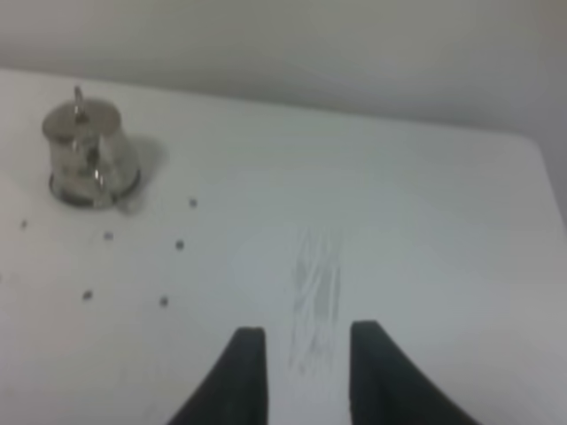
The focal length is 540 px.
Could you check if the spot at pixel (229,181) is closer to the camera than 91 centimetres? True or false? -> True
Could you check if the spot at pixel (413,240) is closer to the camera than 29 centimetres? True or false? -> False
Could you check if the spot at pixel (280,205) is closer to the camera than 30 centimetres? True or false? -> False
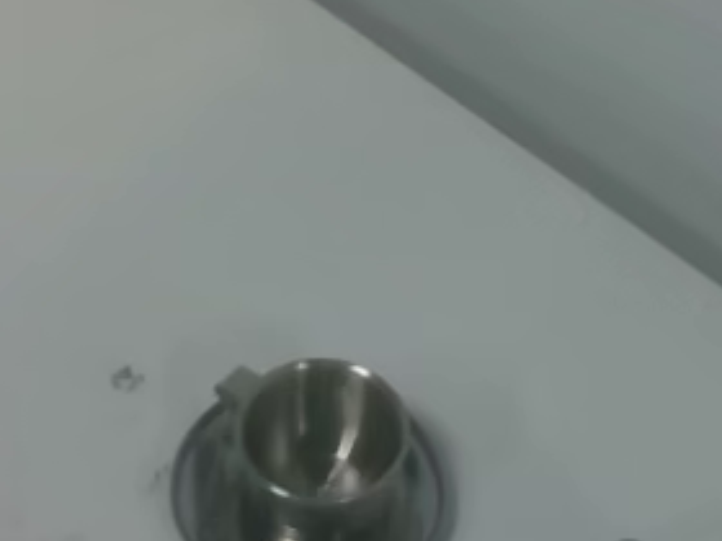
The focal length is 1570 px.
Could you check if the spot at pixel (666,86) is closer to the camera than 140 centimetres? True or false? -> True
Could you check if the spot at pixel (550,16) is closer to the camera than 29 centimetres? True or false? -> False
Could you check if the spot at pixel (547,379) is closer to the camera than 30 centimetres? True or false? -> False
